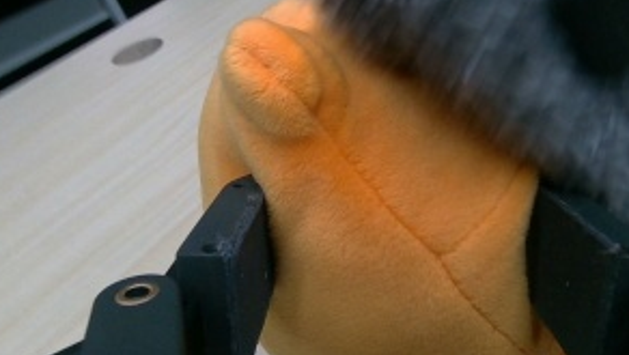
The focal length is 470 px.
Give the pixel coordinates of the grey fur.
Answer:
[483, 37]

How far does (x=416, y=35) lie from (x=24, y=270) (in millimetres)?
258

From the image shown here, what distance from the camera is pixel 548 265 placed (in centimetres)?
7.9

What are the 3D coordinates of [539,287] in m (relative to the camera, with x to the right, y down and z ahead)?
(0.041, 0.020, 0.082)

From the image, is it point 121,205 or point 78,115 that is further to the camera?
point 78,115

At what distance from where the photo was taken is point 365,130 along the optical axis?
0.083 metres

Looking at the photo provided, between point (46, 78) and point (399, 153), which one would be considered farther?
point (46, 78)

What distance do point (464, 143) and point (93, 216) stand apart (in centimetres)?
25.0

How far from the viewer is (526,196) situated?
0.083 m

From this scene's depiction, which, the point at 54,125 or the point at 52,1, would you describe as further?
the point at 52,1

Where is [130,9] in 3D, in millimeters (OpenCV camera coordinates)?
(-730, -672, 1928)

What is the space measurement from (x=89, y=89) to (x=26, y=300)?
0.733ft

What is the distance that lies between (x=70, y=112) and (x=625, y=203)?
39.7 cm

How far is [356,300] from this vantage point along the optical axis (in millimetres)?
83

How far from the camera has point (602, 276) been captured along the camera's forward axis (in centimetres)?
6.5

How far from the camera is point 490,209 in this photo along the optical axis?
3.46 inches

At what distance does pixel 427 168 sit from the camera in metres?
0.093

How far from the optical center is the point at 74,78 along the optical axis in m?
0.441

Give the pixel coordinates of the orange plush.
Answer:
(330, 155)
